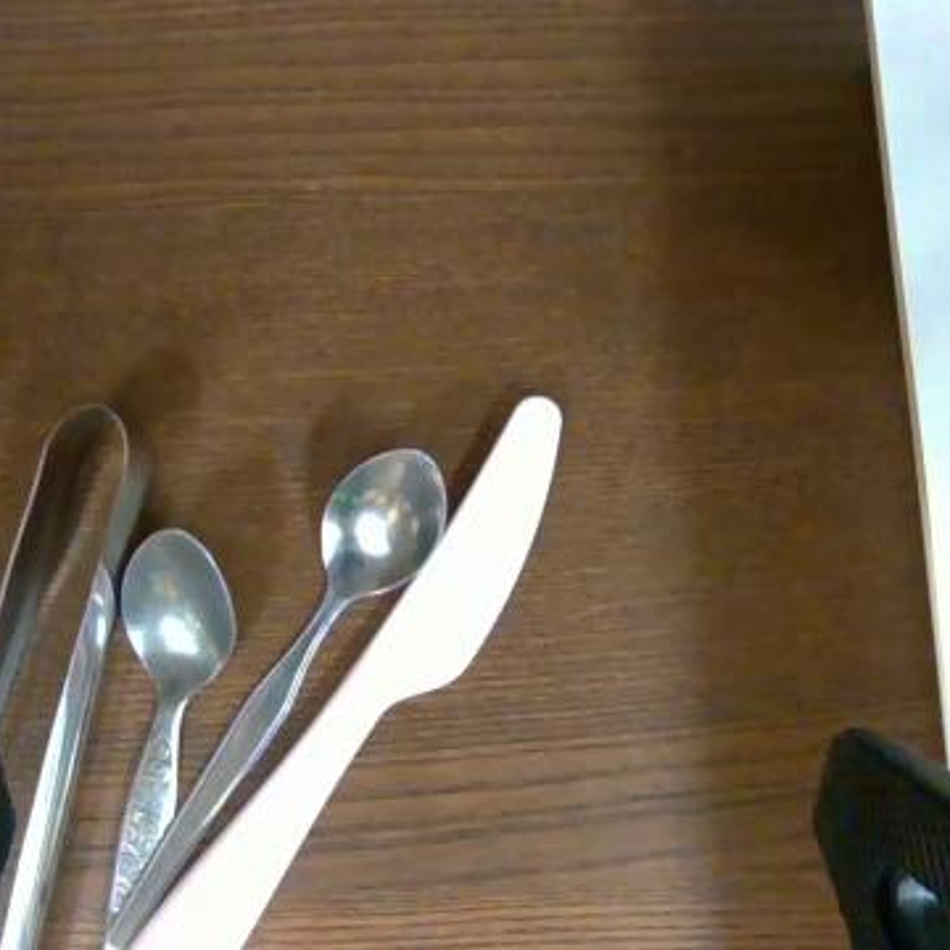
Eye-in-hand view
To center the gripper on the white utensil handle @ column 209, row 911, go left or right? Answer: left
Tell me whether the hand should shift up or down, as the wrist camera sees it, to point at the white utensil handle @ column 209, row 911. Answer: down
What distance along the pointing axis separates the jaws from the white knife (centimetres)? Just the number. Answer: 9.8
